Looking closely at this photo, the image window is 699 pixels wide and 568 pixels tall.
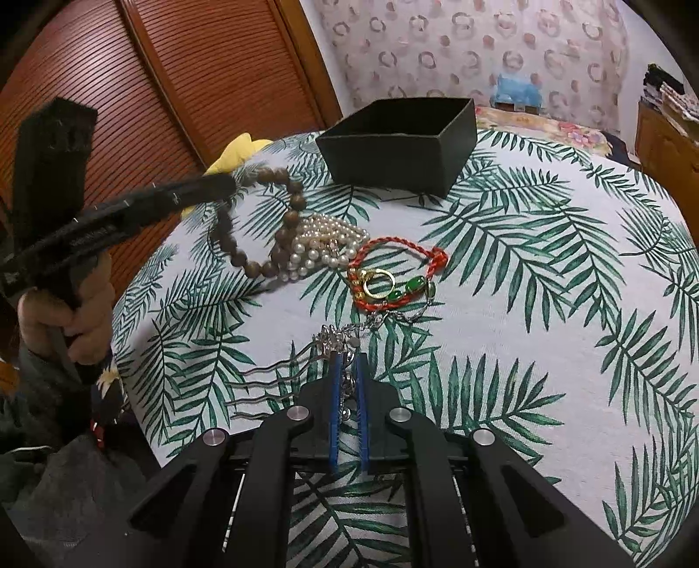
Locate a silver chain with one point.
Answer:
(344, 344)

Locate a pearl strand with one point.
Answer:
[318, 249]

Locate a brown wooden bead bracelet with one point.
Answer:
[261, 218]

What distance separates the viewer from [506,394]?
0.362 feet

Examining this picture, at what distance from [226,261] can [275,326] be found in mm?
116

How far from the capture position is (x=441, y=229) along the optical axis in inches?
7.39

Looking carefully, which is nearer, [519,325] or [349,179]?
[519,325]

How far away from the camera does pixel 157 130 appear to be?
650 millimetres

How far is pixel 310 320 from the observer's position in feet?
0.579

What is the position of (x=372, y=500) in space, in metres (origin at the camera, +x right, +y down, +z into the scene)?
(0.012, 0.098, 0.101)

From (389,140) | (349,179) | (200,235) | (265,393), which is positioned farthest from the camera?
(200,235)

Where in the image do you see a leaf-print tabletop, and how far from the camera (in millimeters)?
(502, 279), 148 millimeters

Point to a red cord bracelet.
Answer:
(393, 266)

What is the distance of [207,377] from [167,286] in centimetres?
16.4

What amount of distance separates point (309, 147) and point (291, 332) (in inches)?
12.96

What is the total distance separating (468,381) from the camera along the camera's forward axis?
122mm

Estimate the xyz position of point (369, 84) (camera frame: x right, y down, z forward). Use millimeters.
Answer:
(178, -1731, 1723)

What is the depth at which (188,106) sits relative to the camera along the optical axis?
0.677 metres

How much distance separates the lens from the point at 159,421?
6.38 inches

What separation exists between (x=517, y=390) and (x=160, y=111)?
1166 millimetres

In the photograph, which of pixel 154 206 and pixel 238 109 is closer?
pixel 154 206

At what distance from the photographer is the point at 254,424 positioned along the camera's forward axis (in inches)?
5.63
